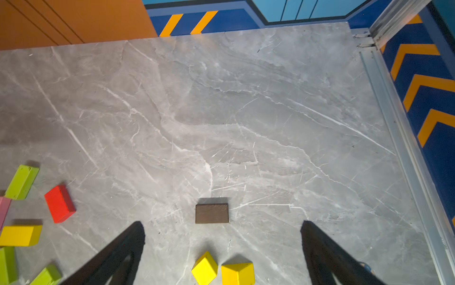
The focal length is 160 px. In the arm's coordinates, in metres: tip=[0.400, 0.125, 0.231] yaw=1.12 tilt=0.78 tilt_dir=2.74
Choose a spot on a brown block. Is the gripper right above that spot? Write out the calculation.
Brown block: at (211, 213)
Spot straight below the gripper: (227, 205)
Offset right in the image ≈ -0.030 m
Offset up in the image ≈ -0.012 m
Image right, in the arm's axes = (cos(yaw), sin(yaw)) = (cos(1.12), sin(1.12)) = (0.436, 0.900)
Image up, in the arm's axes = (-sin(yaw), cos(yaw)) = (-0.900, 0.436)
Move = offset right · image right + offset up · image up = -0.030 · (0.436, 0.900) + (-0.012) · (-0.900, 0.436) = (-0.002, -0.032) m
Goal = tip + move = (0.400, 0.125) + (-0.002, -0.032) = (0.398, 0.093) m
Distance to move = √((-0.002)² + (-0.032)²) = 0.032 m
Lined up (within 0.02 m)? 0.032 ≥ 0.02, so no
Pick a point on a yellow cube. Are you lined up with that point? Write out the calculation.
Yellow cube: at (237, 274)
Spot straight below the gripper: (227, 205)
Offset right in the image ≈ 0.015 m
Offset up in the image ≈ -0.094 m
Image right, in the arm's axes = (cos(yaw), sin(yaw)) = (cos(1.12), sin(1.12)) = (0.436, 0.900)
Image up, in the arm's axes = (-sin(yaw), cos(yaw)) = (-0.900, 0.436)
Move = offset right · image right + offset up · image up = 0.015 · (0.436, 0.900) + (-0.094) · (-0.900, 0.436) = (0.091, -0.027) m
Goal = tip + move = (0.400, 0.125) + (0.091, -0.027) = (0.491, 0.098) m
Distance to move = √(0.091² + (-0.027)²) = 0.095 m
Lined up (within 0.02 m)? 0.095 ≥ 0.02, so no
